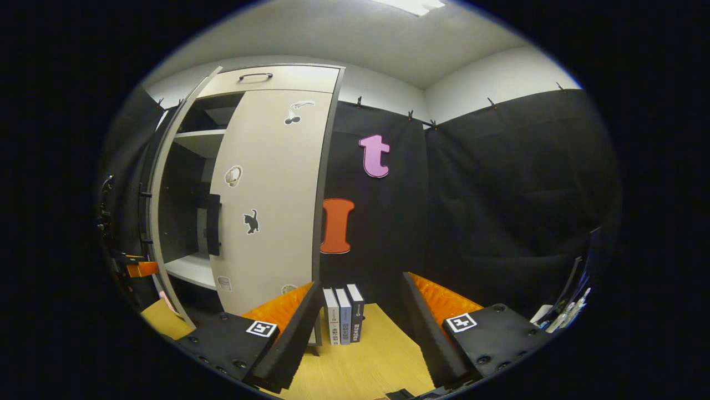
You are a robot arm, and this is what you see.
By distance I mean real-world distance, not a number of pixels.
How far is it from the point at x=355, y=325 over to the point at x=346, y=271?
I get 389mm.
Pick the nearer of the point at x=453, y=256 and the point at x=215, y=166.
The point at x=215, y=166, I think.
Which lies at a shorter distance from the camera: the point at x=355, y=325 or the point at x=227, y=172?
It's the point at x=227, y=172.
The point at x=414, y=118 and the point at x=346, y=271: which one is nearer to the camera?
The point at x=346, y=271 is closest.
In this image, is the point at x=466, y=276 over 500mm away from the camera? Reply YES or NO.
YES
If you measured straight from the point at x=453, y=256 to the point at x=414, y=118 with a ruler, what would you get?
Roughly 1091mm in a straight line.
